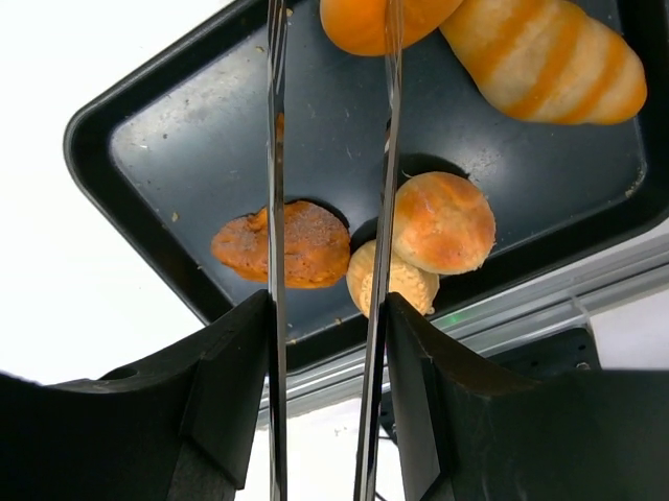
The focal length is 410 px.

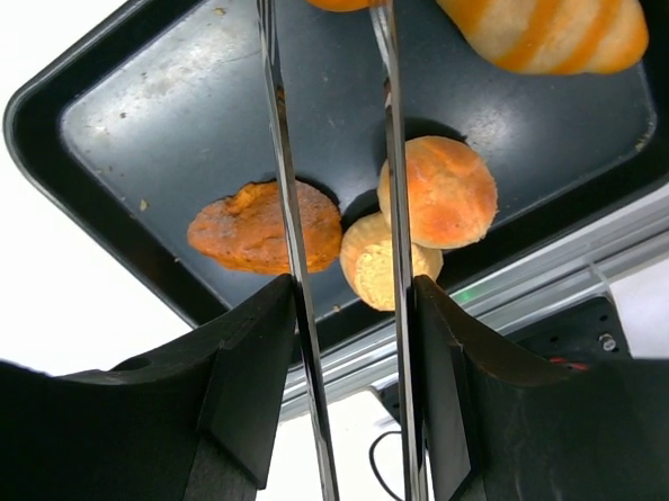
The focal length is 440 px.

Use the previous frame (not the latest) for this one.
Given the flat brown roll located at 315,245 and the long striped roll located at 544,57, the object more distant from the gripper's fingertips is the long striped roll.
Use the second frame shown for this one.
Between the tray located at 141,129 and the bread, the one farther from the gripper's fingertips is the tray.
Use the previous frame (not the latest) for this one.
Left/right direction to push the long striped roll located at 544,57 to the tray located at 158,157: left.
